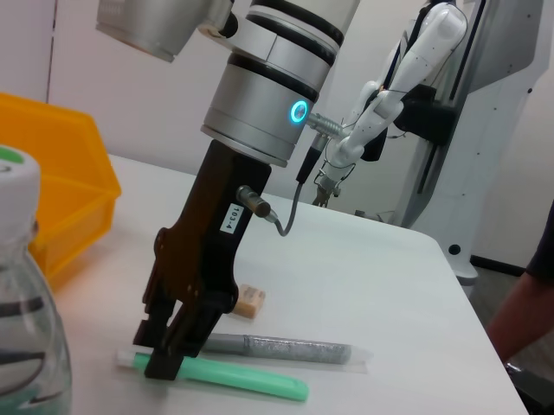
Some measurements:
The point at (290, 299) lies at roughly 48.1 centimetres from the camera.
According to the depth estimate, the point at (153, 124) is 78.6 centimetres from the camera.
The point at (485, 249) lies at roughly 299.8 centimetres from the camera.
